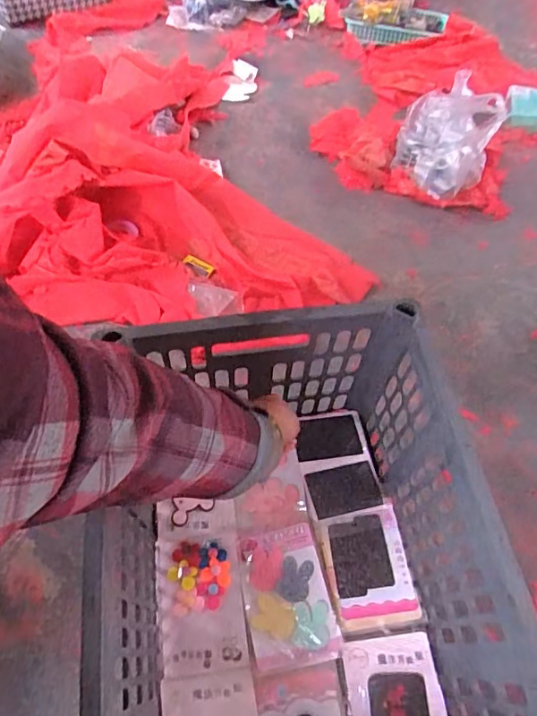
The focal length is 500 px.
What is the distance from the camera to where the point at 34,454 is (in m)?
0.234

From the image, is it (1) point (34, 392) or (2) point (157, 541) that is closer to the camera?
(1) point (34, 392)

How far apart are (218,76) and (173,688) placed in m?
1.228

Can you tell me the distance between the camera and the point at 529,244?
0.957 metres

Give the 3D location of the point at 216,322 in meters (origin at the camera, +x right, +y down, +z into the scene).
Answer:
(-0.053, -0.036, 0.501)

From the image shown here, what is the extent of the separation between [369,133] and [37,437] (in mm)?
994

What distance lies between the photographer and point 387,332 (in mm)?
538

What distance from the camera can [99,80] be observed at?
1.084m

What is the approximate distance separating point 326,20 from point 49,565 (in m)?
1.374

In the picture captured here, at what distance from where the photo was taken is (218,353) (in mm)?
542

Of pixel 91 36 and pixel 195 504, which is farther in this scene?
pixel 91 36

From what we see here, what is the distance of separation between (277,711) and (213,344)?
0.391 meters

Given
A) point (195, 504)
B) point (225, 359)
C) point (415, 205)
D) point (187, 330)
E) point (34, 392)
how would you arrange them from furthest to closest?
point (415, 205) → point (195, 504) → point (225, 359) → point (187, 330) → point (34, 392)

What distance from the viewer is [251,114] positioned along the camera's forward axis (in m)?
1.182

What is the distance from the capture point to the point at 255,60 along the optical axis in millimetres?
1275

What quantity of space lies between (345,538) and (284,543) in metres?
0.074

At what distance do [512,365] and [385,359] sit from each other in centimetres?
34.5

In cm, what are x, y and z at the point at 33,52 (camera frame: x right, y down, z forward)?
(-61.0, -79.4, 129.1)

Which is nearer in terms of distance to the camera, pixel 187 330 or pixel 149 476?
pixel 149 476

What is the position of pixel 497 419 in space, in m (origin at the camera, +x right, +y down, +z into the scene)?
(0.352, 0.094, 0.766)

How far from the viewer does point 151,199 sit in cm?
91.0

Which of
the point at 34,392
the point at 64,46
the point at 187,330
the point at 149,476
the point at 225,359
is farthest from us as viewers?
the point at 64,46

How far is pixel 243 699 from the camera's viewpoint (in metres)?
0.521
